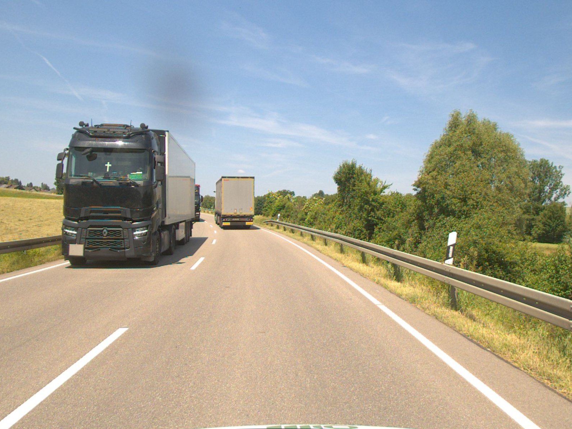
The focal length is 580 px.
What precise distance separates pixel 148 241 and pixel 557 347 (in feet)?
41.2

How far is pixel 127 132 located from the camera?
1728 cm

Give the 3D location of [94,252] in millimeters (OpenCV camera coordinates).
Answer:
(-5486, 1030, 16528)

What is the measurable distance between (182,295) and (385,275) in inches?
203

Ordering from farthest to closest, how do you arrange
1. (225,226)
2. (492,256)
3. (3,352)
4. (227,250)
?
(225,226) → (227,250) → (492,256) → (3,352)

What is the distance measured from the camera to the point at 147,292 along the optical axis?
1091cm

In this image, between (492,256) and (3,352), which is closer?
(3,352)

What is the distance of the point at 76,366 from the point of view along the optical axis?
5.74 m

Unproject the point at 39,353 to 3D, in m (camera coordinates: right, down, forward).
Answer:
(-2.65, 1.43, 6.19)

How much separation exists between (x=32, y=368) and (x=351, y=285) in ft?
25.7

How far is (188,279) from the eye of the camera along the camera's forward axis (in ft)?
43.0

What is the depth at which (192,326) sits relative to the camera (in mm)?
7849

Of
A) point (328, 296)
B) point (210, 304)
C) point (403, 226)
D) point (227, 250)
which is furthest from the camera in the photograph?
point (403, 226)

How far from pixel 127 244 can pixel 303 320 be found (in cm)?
968

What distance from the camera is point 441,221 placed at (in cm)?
2406

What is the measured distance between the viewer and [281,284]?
1259 centimetres

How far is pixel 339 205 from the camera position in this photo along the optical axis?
142 feet

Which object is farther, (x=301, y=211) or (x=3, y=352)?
(x=301, y=211)

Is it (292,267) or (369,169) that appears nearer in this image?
(292,267)

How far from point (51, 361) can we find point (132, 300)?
4231mm

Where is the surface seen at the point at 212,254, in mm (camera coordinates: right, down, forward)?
(-2636, 1372, 20722)

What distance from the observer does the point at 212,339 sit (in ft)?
23.0

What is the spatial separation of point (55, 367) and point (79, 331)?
1722 mm
